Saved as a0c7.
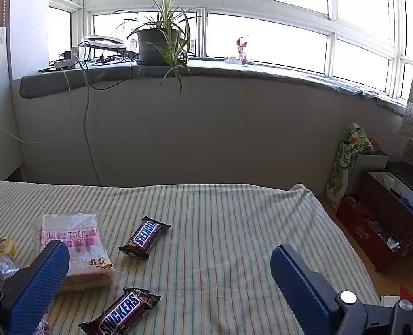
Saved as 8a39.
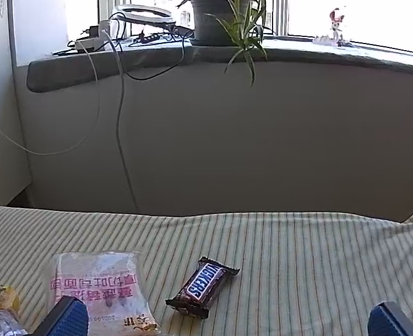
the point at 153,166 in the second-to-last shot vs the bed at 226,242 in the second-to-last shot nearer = The bed at 226,242 in the second-to-last shot.
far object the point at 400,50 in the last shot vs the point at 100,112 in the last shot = The point at 400,50 in the last shot.
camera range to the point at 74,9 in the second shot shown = 109 cm.
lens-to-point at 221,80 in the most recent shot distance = 68 cm.
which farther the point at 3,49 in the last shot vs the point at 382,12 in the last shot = The point at 382,12 in the last shot.
